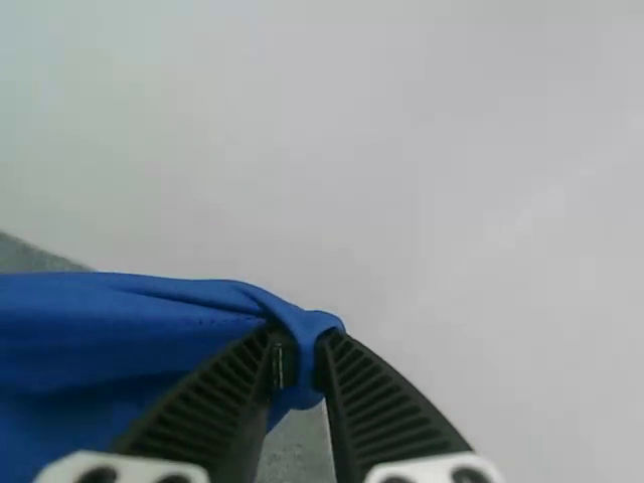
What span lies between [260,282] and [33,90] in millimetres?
329

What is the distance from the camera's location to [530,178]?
570mm

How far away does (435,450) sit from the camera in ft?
0.272

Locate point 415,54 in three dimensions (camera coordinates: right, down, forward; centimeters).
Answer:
(9.0, -20.0, 48.6)

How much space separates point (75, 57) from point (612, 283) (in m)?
0.665

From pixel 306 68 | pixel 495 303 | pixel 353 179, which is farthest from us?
pixel 495 303

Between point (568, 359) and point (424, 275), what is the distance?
0.713 feet

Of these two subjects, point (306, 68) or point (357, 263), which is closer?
point (306, 68)

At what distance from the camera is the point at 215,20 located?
438 millimetres

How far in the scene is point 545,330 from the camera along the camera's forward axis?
604 mm

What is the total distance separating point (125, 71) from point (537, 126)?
0.455 metres

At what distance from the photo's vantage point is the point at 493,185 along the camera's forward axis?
1.878 feet

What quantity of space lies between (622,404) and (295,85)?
59.2 cm

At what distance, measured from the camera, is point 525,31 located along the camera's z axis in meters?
0.487

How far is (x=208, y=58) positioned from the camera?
0.454m

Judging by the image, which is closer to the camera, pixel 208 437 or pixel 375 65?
pixel 208 437

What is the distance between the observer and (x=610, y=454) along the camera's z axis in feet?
1.971

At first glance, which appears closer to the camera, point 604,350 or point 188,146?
point 188,146

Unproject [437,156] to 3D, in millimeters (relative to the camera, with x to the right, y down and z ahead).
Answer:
(127, -103, 545)

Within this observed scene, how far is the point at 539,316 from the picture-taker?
60.0 cm

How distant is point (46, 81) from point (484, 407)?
654mm

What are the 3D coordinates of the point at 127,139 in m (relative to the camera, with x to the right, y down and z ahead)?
(-0.214, -0.108, 0.479)

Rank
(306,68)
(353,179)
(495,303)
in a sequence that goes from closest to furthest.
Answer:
(306,68) → (353,179) → (495,303)
